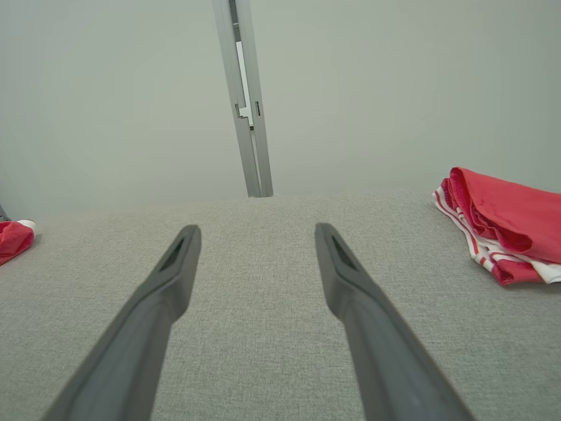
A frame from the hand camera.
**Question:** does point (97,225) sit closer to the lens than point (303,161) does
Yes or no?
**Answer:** yes

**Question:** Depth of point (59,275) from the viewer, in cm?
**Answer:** 35.7 cm

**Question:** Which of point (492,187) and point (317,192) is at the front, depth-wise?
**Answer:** point (492,187)

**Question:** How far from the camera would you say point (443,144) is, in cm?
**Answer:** 74.3 cm

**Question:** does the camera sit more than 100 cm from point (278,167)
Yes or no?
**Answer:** no

